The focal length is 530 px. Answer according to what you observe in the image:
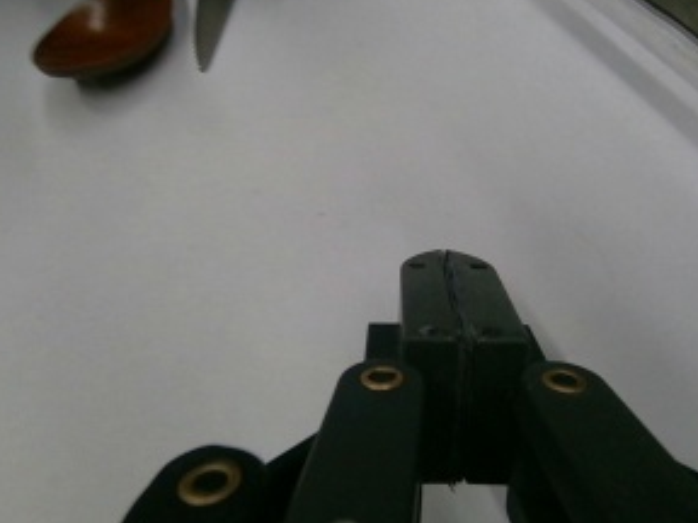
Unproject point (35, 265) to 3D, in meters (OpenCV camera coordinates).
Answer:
(-0.091, 0.001, 0.159)

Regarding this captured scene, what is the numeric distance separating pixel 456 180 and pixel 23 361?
0.126 metres

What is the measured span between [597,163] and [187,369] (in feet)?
0.403

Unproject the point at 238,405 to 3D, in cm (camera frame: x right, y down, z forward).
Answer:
(-2.6, 3.4, 12.7)

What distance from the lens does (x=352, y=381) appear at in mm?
70

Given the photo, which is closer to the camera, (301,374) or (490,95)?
(301,374)

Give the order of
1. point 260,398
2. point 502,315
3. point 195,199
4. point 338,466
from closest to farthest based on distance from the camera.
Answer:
point 338,466 → point 502,315 → point 260,398 → point 195,199

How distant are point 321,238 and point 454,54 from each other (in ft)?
0.270

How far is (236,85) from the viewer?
0.185 metres

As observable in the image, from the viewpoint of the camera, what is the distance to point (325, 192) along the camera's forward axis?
0.154m

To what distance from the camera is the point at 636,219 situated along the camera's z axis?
0.433ft

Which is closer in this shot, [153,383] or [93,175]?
[153,383]

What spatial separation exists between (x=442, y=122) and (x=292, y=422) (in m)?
0.098

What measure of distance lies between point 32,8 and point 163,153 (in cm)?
11.9

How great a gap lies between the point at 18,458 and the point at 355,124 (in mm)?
126

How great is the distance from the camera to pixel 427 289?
0.090 metres

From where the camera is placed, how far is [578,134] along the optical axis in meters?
0.149

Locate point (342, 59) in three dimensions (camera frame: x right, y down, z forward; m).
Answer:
(-0.002, -0.071, 0.183)

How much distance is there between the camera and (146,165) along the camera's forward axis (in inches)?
6.80

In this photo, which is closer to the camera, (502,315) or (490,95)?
(502,315)

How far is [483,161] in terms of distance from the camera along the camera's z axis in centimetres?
15.0

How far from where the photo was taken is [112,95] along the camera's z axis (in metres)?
0.193

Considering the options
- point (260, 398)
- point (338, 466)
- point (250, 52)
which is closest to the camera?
point (338, 466)
